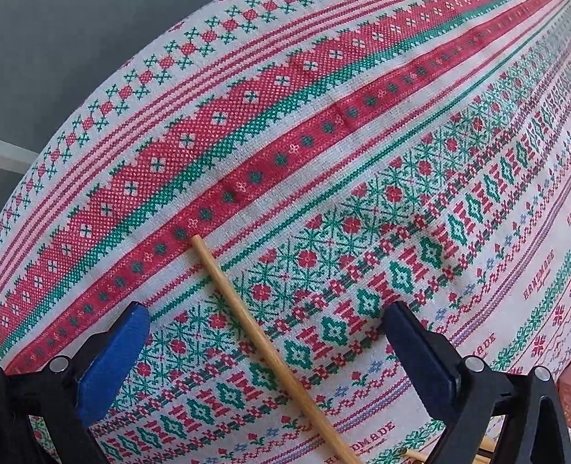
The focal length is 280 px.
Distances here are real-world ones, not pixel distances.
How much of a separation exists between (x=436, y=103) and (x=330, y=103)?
0.065 meters

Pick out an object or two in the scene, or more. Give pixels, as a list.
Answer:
- bamboo chopstick (269, 349)

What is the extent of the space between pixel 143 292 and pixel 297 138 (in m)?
0.107

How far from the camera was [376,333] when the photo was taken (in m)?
0.132

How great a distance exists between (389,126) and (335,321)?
4.00 inches

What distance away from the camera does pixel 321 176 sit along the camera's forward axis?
0.428 ft

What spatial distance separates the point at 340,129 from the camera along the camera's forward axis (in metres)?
0.131

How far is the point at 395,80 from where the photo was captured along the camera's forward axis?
0.436ft

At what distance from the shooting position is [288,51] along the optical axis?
130 millimetres

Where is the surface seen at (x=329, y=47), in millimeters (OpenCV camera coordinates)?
(26, -101, 131)

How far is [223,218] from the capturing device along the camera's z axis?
0.129m

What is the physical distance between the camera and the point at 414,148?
0.434 feet

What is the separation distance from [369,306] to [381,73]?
0.123 metres

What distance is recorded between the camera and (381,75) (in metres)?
0.133

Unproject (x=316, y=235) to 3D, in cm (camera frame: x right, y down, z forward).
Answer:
(1.4, 0.1, 13.1)
